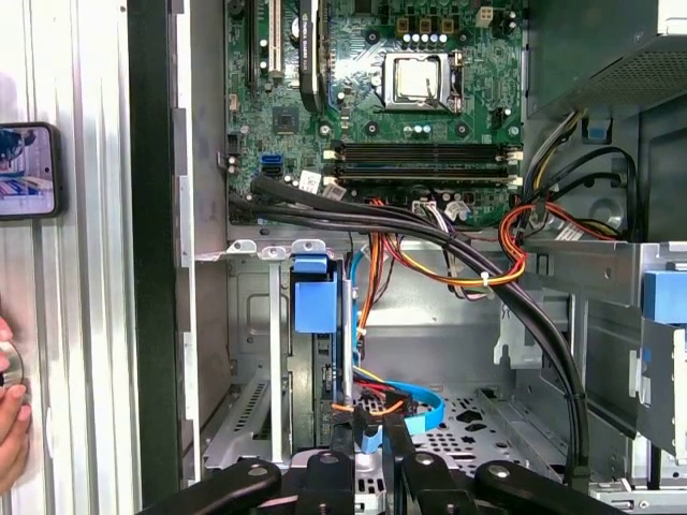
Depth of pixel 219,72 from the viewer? Depth: 0.340m.
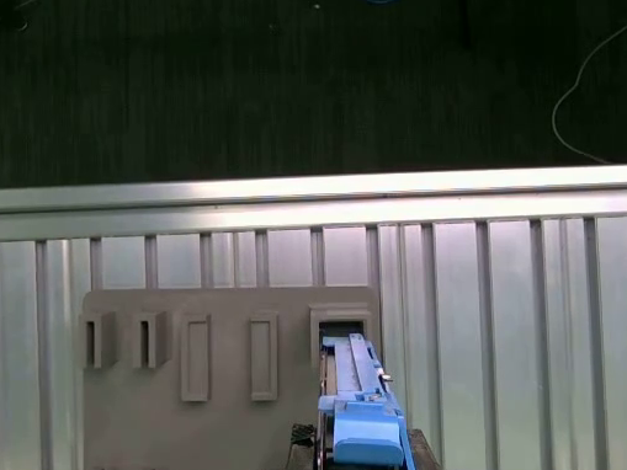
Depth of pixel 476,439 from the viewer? Depth: 0.345m.
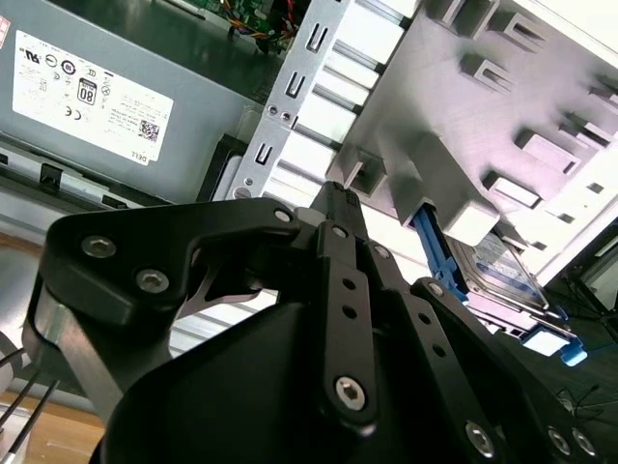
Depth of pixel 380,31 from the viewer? Depth: 0.315m.
